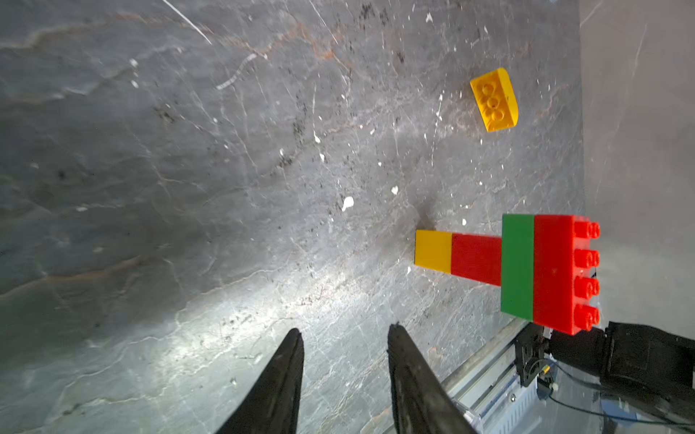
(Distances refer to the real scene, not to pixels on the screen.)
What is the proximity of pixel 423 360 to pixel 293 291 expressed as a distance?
0.109 metres

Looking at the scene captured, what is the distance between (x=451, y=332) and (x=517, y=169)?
236mm

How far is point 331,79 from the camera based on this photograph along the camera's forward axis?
0.181 meters

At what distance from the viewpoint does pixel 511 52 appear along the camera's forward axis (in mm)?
338

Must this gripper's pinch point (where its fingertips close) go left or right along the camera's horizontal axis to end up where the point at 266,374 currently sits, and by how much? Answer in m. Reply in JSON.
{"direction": "left", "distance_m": 0.023}

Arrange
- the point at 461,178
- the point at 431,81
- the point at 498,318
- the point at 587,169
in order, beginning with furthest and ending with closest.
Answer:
the point at 587,169, the point at 498,318, the point at 461,178, the point at 431,81

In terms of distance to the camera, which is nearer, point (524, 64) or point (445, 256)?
point (445, 256)

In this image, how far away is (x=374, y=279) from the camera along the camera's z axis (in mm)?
205

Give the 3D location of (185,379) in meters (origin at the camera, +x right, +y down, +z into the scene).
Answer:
(-0.088, 0.089, 0.133)

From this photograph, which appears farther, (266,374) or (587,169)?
(587,169)

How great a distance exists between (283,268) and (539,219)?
167 mm

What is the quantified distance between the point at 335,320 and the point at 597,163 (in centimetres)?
69.6

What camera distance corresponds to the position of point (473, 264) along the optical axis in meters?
0.187

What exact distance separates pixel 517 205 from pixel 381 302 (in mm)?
268

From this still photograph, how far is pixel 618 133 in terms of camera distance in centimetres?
51.4

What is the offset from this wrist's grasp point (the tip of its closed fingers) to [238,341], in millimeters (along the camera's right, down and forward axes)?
(-66, 26, 52)

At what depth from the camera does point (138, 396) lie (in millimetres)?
122

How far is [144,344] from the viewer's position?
0.405 ft

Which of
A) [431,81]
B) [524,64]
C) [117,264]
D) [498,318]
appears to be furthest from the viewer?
[524,64]

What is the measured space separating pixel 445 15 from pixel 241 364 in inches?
13.57

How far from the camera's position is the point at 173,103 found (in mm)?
129

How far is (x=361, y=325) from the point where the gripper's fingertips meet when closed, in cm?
11.1

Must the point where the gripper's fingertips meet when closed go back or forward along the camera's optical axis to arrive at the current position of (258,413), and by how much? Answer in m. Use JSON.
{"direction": "back", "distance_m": 0.037}

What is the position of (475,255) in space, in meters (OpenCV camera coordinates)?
(0.098, 0.035, 0.186)

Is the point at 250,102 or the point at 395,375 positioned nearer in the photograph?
the point at 395,375

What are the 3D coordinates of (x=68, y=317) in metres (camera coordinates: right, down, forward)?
(-0.125, 0.046, 0.109)

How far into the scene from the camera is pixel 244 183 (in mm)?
149
